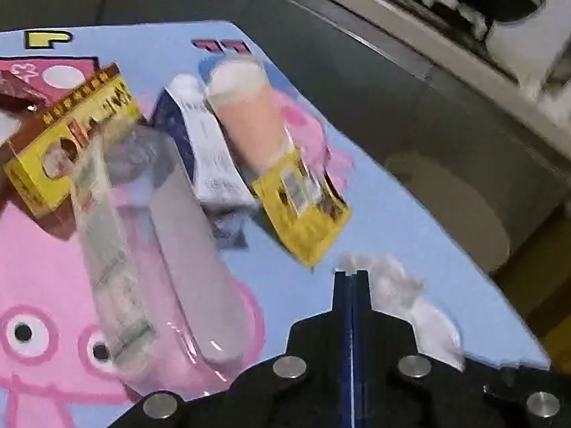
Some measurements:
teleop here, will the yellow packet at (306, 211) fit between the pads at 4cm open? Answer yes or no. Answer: No.
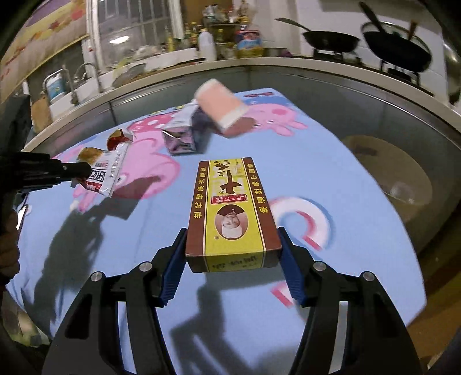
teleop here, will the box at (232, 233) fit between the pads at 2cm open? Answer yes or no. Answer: No.
